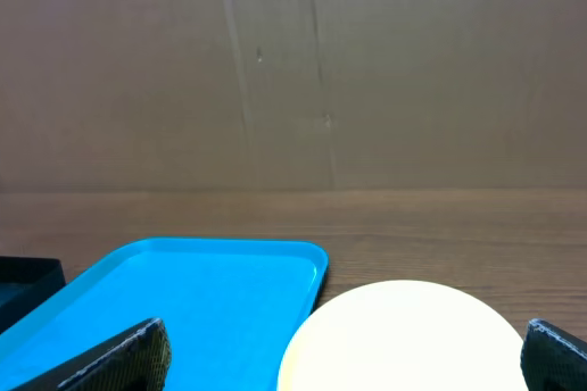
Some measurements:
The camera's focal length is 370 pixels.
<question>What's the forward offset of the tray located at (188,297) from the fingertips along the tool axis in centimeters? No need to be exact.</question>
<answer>The axial distance from the jaws to the tray located at (188,297) is 26 cm.</answer>
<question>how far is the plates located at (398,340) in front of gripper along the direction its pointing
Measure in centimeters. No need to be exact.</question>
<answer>Only counting the approach direction, the plates located at (398,340) are forward of the fingertip plane by 17 cm.</answer>
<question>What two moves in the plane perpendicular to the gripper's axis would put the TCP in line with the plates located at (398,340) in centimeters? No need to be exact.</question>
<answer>Before approaching the plates located at (398,340), the arm must first move 5 cm to the right and 17 cm down.</answer>
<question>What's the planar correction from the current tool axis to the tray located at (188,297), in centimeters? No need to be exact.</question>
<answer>In the gripper's own frame, pointing the fingers straight at the tray located at (188,297) calls for a shift of 18 cm to the left and 20 cm down.</answer>
